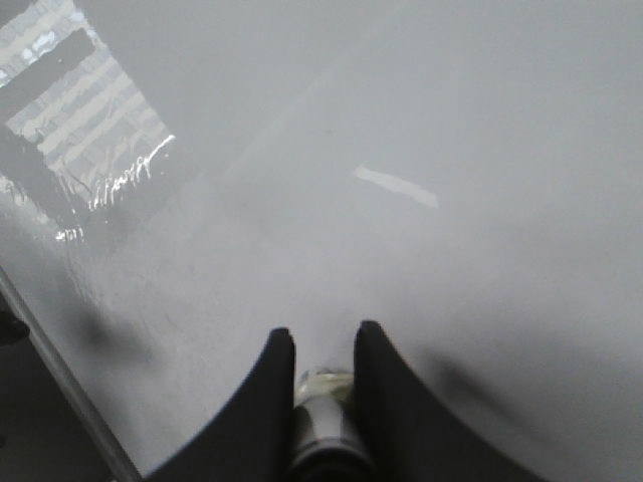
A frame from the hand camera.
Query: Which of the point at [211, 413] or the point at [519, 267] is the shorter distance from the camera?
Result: the point at [519, 267]
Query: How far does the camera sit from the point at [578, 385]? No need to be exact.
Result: Around 7 inches.
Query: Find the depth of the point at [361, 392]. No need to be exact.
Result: It's roughly 4 inches from the lens.
